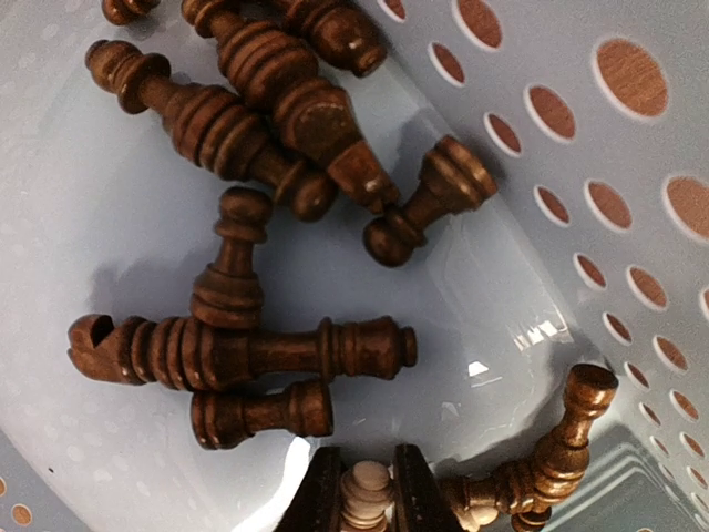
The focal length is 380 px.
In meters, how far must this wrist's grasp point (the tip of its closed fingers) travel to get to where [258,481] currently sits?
0.032

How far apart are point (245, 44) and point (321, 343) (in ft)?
0.199

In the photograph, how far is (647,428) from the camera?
7.1 centimetres

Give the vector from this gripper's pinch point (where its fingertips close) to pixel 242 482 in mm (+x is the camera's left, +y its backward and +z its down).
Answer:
(36, -1, 9)

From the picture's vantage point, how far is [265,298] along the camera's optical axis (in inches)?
3.26

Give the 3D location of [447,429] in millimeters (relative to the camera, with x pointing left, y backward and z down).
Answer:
(-22, -88, 42)

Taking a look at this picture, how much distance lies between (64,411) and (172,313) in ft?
0.209

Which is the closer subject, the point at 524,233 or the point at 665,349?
the point at 665,349

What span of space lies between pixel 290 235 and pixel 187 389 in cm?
4.1

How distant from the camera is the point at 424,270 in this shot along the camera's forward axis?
0.081 meters

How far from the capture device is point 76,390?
8.9 cm

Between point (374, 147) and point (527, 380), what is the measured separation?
6.7 centimetres

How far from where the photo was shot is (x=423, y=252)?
80mm

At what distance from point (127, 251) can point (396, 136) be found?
7.0 cm

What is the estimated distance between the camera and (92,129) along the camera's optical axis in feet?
0.248

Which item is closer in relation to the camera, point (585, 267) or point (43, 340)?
point (585, 267)

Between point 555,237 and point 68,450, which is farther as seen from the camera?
point 68,450

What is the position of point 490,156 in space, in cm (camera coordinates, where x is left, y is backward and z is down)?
(-2.5, -6.7, -2.0)

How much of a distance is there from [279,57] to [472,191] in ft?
0.144

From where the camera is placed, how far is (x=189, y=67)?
0.074m

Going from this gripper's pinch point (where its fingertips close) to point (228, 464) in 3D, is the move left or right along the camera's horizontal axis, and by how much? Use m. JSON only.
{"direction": "left", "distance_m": 0.039}

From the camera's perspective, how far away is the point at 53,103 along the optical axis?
0.243ft

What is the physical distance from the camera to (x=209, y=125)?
6.5 centimetres

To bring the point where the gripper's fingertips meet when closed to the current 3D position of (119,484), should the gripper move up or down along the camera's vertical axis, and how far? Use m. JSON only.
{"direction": "down", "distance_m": 0.022}

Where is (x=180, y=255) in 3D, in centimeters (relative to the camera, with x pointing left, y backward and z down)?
(4.2, -8.1, -0.2)
